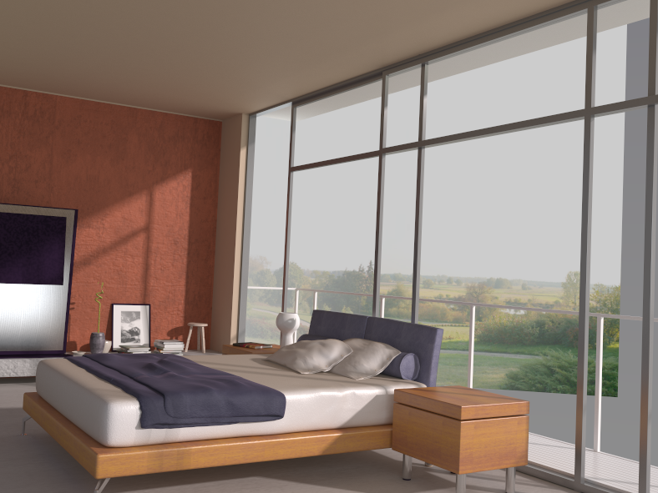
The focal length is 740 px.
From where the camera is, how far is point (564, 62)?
2504cm

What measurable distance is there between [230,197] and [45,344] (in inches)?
107

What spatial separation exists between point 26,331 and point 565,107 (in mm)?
21338

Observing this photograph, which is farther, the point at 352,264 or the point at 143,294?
the point at 352,264

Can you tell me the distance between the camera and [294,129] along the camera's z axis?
8.08 m

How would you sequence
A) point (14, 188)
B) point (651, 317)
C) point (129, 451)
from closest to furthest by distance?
point (129, 451) → point (651, 317) → point (14, 188)

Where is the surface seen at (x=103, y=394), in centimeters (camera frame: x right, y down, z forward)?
(-124, 82, 408)

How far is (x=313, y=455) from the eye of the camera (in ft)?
14.8

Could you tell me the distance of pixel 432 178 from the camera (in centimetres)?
2540

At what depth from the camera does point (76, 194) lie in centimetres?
835

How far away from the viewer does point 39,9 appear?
18.0 ft

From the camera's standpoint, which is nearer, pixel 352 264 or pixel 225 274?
pixel 225 274

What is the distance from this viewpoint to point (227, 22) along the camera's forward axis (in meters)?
5.59

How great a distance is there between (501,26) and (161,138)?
479cm

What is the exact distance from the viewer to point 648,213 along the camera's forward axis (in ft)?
14.4

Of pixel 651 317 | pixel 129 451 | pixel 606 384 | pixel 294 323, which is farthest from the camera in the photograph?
pixel 606 384

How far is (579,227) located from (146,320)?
19220 mm

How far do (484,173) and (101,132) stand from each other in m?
18.5

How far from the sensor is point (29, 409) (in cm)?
522

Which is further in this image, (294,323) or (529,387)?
(529,387)

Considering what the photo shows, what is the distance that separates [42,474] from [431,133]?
2228 centimetres

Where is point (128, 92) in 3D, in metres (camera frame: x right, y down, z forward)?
(-2.19, -1.69, 8.02)

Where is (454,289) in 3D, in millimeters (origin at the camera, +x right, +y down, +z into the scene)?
(4253, 1467, 25163)
